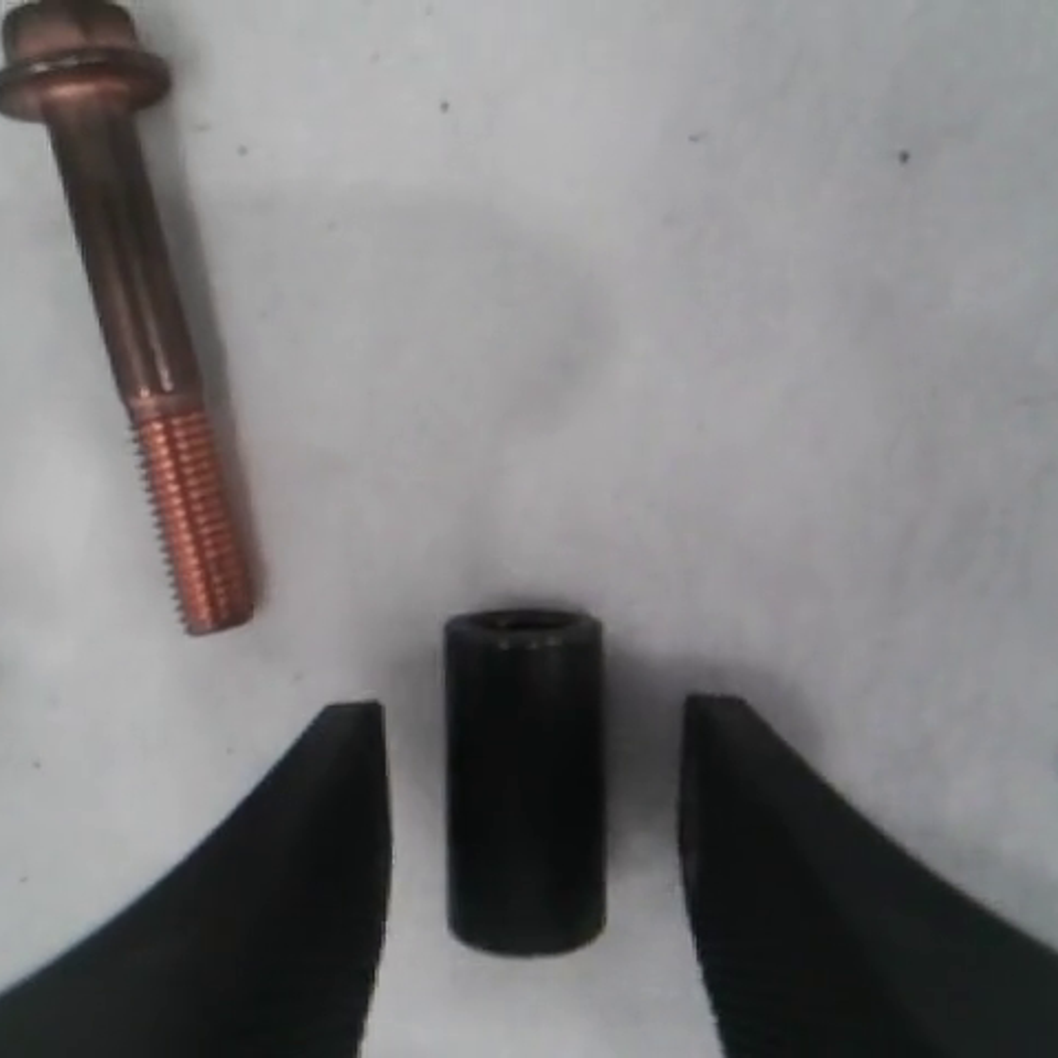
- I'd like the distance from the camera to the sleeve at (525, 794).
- 11.6 cm
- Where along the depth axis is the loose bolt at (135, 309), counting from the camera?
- 12.7 cm
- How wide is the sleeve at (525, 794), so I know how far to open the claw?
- 1.8 cm
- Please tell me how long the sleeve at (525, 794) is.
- 3.7 cm
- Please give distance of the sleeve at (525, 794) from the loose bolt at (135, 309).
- 7.1 cm
